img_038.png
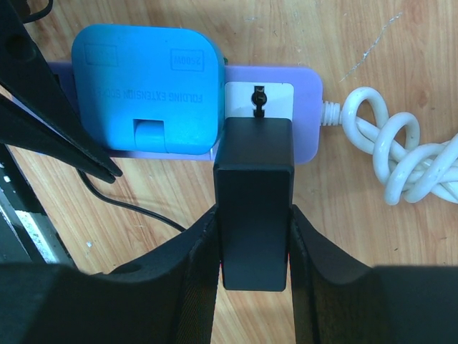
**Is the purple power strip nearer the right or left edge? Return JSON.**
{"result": "right"}

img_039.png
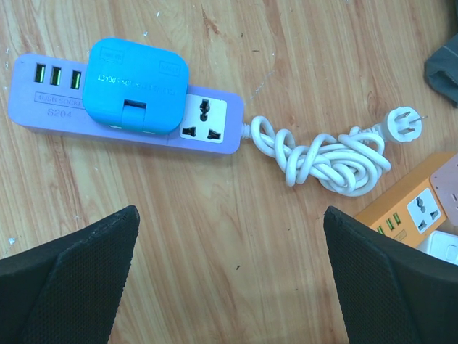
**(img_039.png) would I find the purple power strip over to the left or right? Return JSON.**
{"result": "left"}

